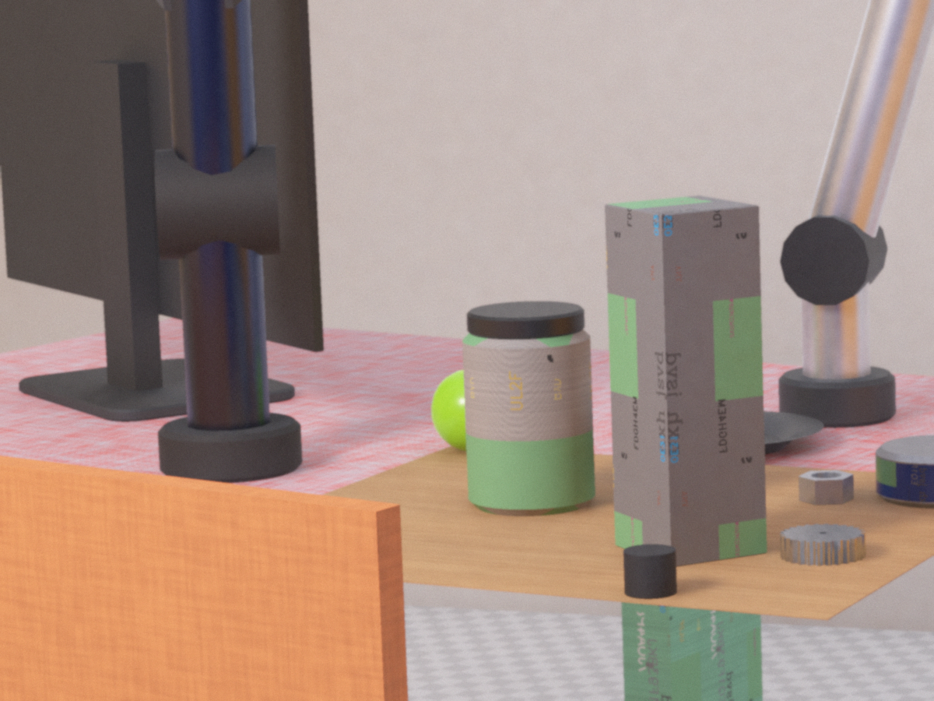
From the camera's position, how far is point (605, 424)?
7.939 feet

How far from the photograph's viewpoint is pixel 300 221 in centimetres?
237.0

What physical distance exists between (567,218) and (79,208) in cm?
224.7

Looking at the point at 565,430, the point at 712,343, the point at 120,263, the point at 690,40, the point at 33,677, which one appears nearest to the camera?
the point at 33,677

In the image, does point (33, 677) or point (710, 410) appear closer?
point (33, 677)

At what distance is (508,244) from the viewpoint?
194.84 inches

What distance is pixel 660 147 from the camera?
4837 mm

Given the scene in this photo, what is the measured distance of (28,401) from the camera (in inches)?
103.38

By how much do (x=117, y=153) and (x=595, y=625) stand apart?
2478mm

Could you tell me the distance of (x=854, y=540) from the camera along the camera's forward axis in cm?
192.5

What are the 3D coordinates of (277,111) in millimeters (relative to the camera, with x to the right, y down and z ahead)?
(-144, -181, 2381)

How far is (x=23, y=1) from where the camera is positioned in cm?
276.8

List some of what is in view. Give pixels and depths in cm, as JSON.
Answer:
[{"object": "cylinder", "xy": [650, 571], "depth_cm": 185.1}, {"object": "gear", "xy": [823, 544], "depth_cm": 192.1}]

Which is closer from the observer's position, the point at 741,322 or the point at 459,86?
the point at 741,322

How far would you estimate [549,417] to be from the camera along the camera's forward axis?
208.1 centimetres

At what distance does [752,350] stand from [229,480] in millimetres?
474

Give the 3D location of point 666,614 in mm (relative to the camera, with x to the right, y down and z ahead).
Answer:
(234, 309, 3678)

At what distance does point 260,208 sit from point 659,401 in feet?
1.395
